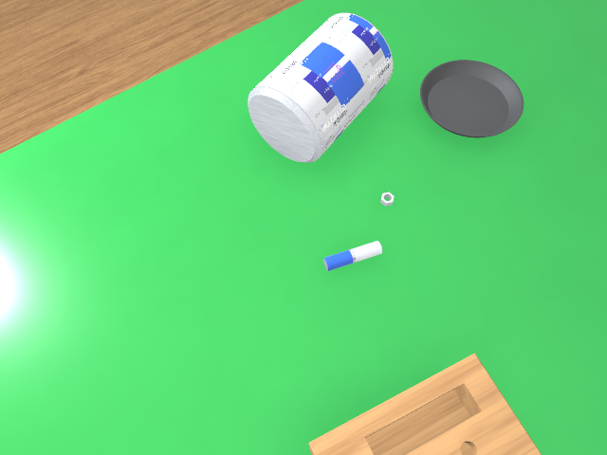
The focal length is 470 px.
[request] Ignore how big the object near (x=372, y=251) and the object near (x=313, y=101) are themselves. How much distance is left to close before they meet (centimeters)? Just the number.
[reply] 7.8
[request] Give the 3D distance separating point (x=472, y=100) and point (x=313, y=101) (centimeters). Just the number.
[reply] 17.0
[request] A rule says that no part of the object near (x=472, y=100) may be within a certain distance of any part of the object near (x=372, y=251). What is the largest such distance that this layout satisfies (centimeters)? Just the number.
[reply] 12.1
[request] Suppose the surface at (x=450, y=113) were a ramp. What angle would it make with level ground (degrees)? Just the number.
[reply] 0
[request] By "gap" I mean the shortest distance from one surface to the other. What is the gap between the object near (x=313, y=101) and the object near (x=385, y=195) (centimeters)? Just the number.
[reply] 5.7
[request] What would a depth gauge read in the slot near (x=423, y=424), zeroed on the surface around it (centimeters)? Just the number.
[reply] 2.1
